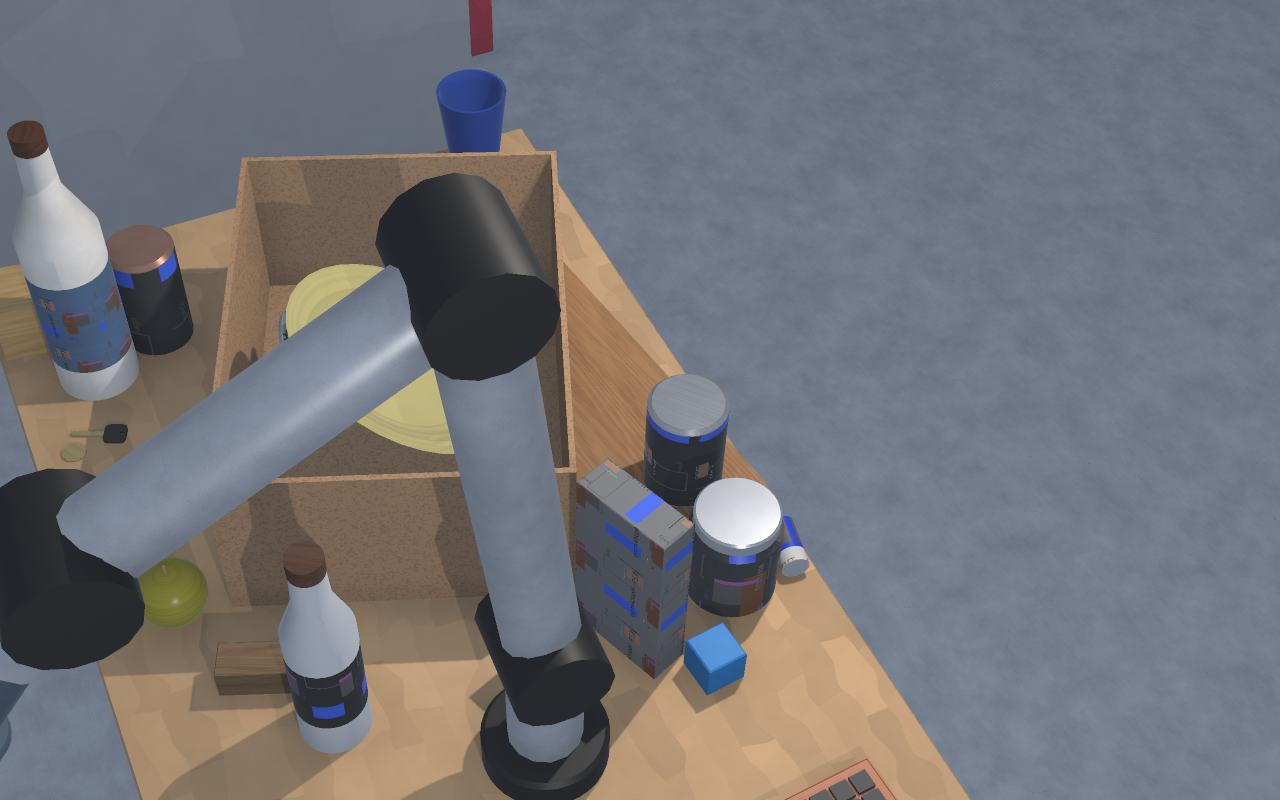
How far is pixel x=811, y=577 from where the picture was taken? No need to be exact.
Approximately 150cm.
How far is the jar at x=735, y=547 from where the picture was taken? No need to be exact.
Approximately 139cm.
How far is the battery at x=792, y=551 from where the picture was taken? No need to be exact.
Approximately 149cm.
How far is the bottle at x=322, y=656 from where the picture was taken? No need to be exact.
Approximately 126cm.
